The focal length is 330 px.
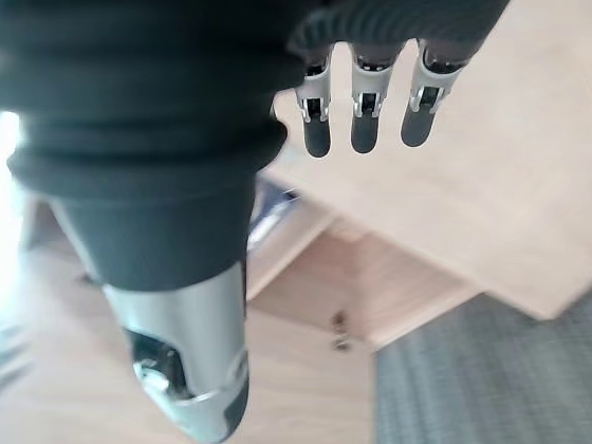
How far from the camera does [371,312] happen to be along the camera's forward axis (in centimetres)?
80.8

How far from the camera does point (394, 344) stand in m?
0.788

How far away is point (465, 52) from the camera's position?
106mm

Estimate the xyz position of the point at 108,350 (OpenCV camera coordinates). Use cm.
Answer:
(-29.8, 20.4, 52.0)

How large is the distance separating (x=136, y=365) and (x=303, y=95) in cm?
12.7

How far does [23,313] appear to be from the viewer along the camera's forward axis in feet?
1.551

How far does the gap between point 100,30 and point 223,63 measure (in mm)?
16

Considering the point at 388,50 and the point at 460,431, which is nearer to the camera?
the point at 388,50

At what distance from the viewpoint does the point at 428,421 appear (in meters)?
0.659

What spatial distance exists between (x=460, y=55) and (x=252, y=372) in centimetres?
67.5

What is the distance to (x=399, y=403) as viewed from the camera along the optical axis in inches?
28.27

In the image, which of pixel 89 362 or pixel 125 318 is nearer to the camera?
pixel 125 318

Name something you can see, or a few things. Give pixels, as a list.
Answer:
- door panel (522, 181)

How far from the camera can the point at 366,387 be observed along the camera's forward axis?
846 mm

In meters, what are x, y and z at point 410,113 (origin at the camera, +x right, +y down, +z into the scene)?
(0.056, -0.052, 0.166)

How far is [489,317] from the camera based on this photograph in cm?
66.0

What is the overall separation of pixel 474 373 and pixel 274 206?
0.507m

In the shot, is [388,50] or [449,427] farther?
[449,427]
